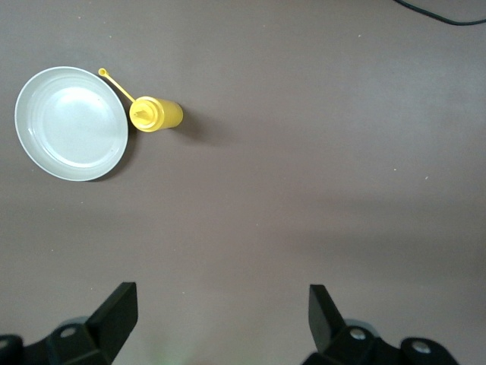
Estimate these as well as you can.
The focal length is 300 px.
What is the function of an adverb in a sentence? An adverb modifies a verb, an adjective, another adverb or a whole clause.
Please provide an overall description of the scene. A white round plate and a yellow squeeze bottle lie close together on a plain grey-brown surface, towards the upper left. Two black gripper parts extend into view from the bottom edge, and a dark cable is visible in the upper right corner.
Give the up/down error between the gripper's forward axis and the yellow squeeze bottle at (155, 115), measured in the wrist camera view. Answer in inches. Up by 5 in.
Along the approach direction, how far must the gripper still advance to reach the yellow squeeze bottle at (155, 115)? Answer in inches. 10 in.
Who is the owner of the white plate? The photo cannot show who owns the plate.
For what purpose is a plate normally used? Serving or holding food.
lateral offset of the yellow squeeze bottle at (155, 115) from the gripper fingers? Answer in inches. Left by 4 in.
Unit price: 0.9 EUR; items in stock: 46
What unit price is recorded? 0.9 EUR.
